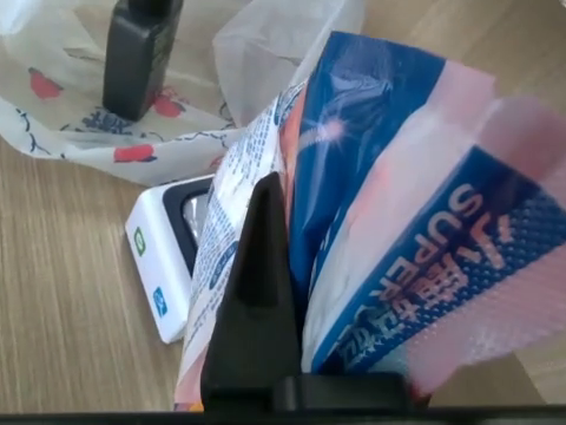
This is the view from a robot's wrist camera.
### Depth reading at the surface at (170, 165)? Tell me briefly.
Somewhere near 11.5 in.

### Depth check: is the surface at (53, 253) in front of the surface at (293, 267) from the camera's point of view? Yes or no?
No

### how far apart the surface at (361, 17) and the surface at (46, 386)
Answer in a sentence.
My estimate is 15.2 in.

